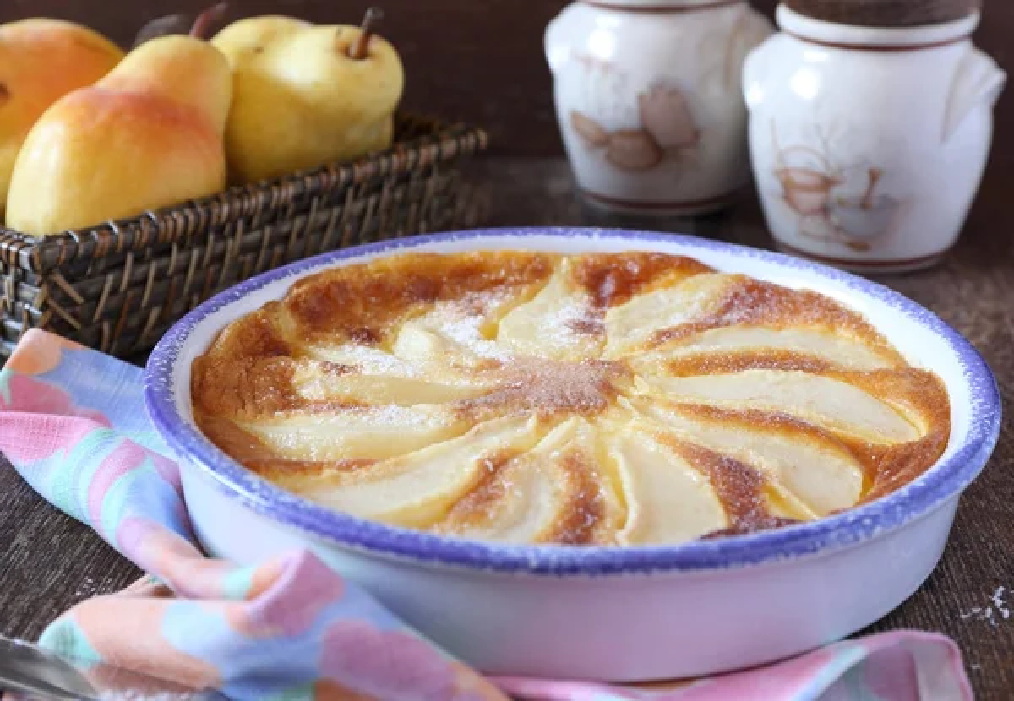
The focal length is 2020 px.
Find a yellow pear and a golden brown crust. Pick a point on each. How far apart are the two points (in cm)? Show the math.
Yellow pear: at (306, 93), depth ≈ 88.4 cm
Golden brown crust: at (551, 384), depth ≈ 70.7 cm
Offset across the image ≈ 16.2 cm
Depth offset = 88.4 − 70.7 = 17.7 cm
Total distance = √(offset across the image² + depth offset²) = √(16.2² + 17.7²) = 24.0 cm
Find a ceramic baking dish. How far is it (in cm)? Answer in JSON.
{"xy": [605, 586], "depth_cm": 58.5}
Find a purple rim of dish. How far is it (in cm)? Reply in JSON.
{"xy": [583, 559], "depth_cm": 57.7}
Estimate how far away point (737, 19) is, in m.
0.975
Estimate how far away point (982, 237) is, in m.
1.008
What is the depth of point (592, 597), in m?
0.587
